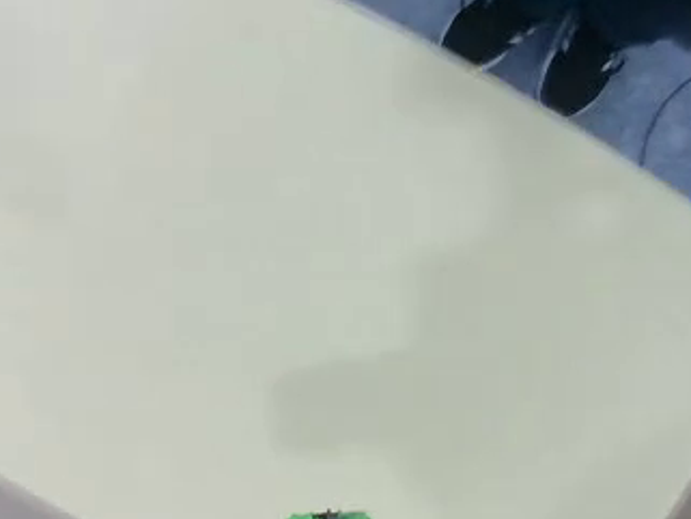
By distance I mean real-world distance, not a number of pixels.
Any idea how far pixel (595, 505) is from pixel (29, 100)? approx. 0.242 meters
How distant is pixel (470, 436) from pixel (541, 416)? approx. 0.025 meters
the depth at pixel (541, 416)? approx. 0.253 meters
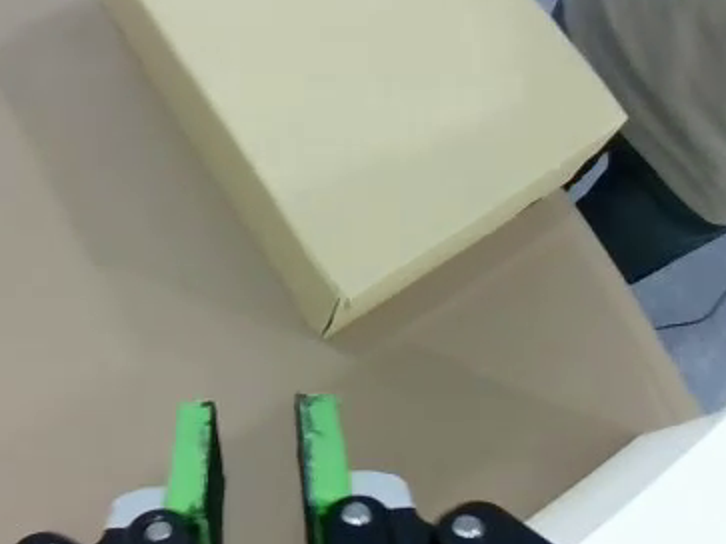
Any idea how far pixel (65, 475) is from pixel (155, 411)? approx. 0.075 meters
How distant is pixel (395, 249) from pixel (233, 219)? approx. 0.162 meters
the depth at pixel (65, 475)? approx. 0.437 meters
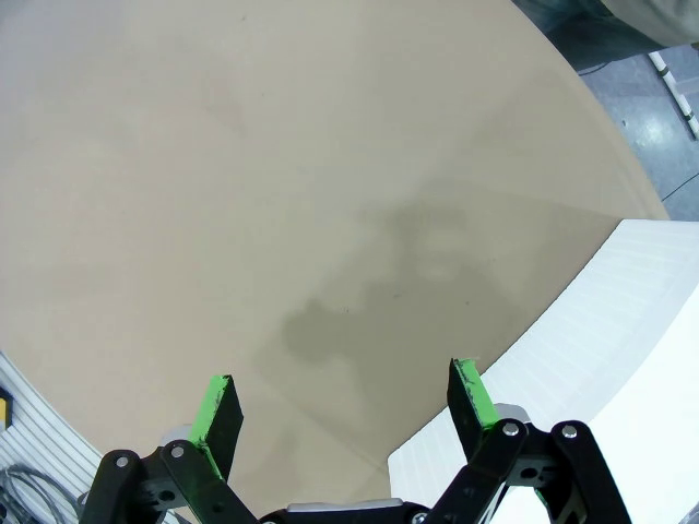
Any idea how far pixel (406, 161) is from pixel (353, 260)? approx. 0.086 meters
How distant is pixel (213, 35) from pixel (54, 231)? approx. 0.222 meters
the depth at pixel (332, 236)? approx. 0.299 meters
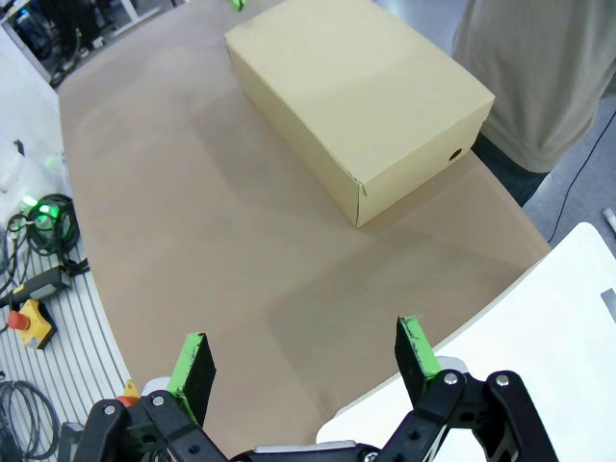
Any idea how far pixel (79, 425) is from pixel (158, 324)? approx. 0.348 meters
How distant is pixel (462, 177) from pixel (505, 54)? approx. 0.249 meters
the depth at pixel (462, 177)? approx. 0.463 meters
